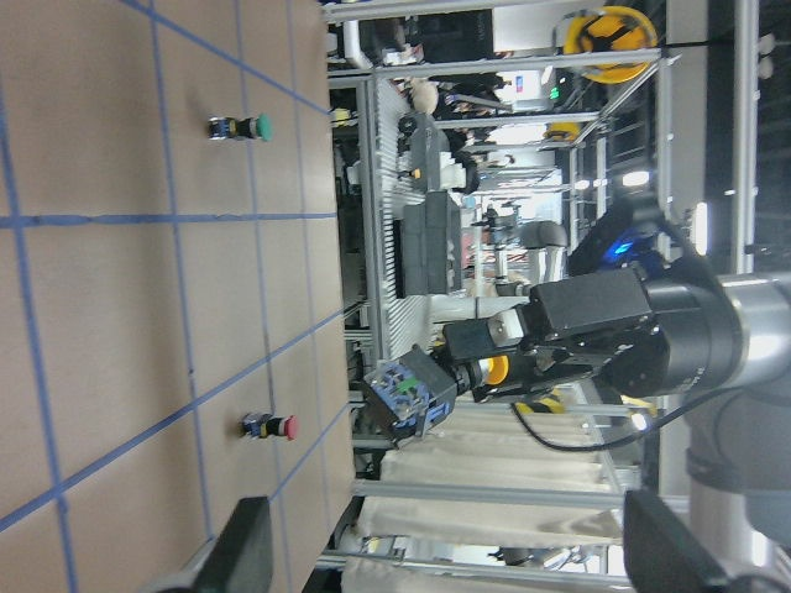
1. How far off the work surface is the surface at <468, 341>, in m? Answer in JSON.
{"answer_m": 0.280}
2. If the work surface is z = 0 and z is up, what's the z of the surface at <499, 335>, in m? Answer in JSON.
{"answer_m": 0.301}
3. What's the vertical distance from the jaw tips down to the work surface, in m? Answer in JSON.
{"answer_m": 0.327}
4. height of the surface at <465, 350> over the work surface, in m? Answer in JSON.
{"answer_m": 0.280}
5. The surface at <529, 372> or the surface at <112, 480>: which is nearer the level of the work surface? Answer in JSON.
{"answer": "surface at <112, 480>"}
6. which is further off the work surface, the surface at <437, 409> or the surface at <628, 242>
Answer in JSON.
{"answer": "surface at <628, 242>"}
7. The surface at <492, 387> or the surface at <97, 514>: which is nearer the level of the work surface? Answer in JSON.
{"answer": "surface at <97, 514>"}
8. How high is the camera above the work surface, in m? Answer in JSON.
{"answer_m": 0.369}
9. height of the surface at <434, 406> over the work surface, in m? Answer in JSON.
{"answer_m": 0.264}
